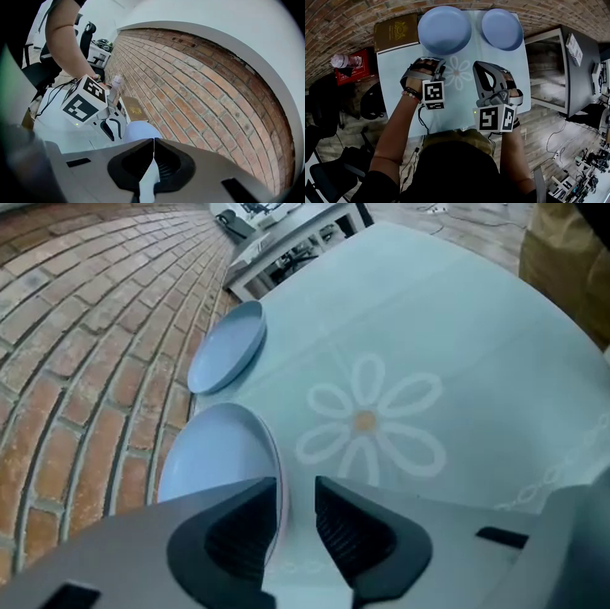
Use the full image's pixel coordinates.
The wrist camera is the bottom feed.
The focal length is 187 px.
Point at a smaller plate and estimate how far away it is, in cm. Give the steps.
Position in the image: (229, 348)
Endpoints: (188, 388), (263, 313)
Size in the image = √((263 - 188)² + (388 - 313)²) = 106 px
Actual size ≈ 25.1 cm
Distance = focal length × actual size / size in the image = 187 × 25.1 / 106 = 44.3 cm
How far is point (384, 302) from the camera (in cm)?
25.3
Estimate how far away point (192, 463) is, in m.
0.289
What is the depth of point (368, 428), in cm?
19.0
